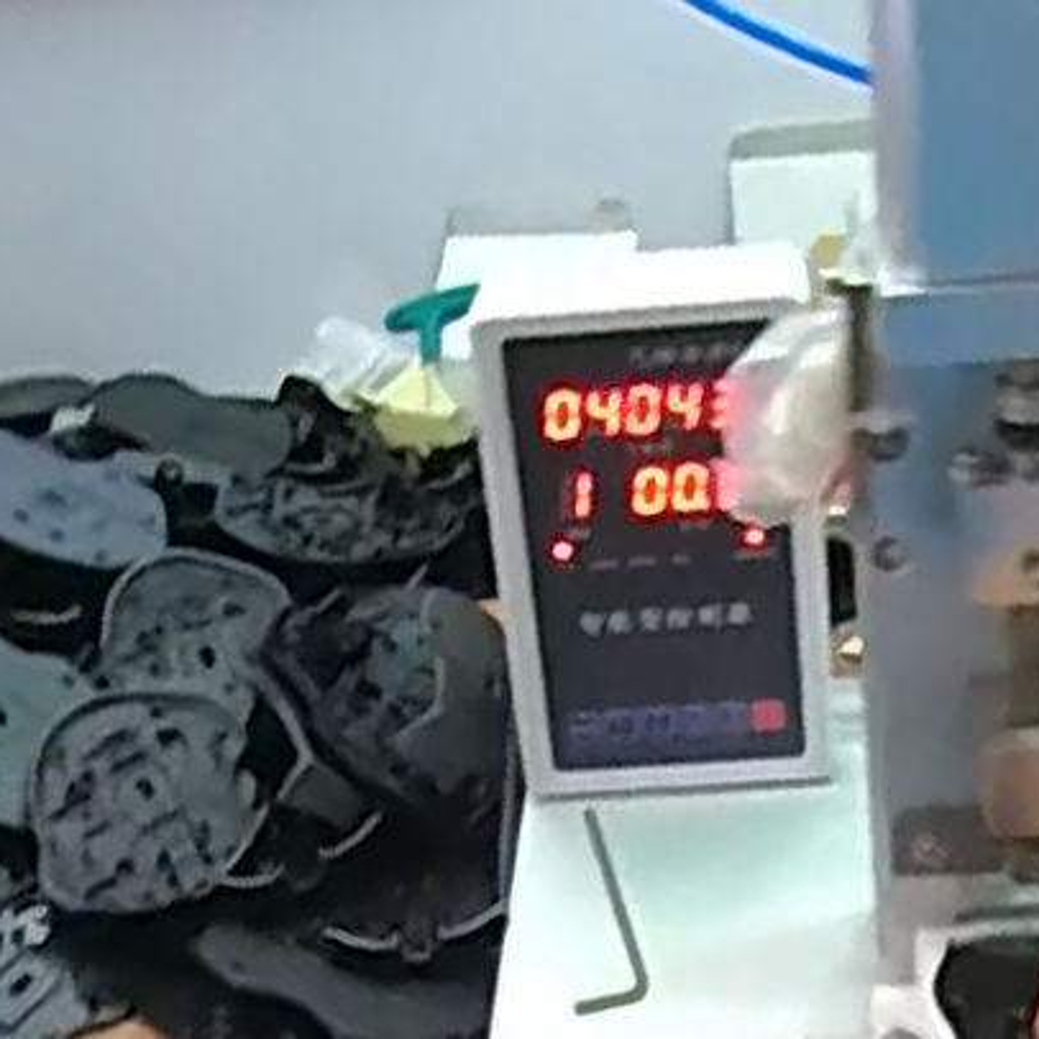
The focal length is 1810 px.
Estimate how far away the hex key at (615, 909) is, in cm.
58.0
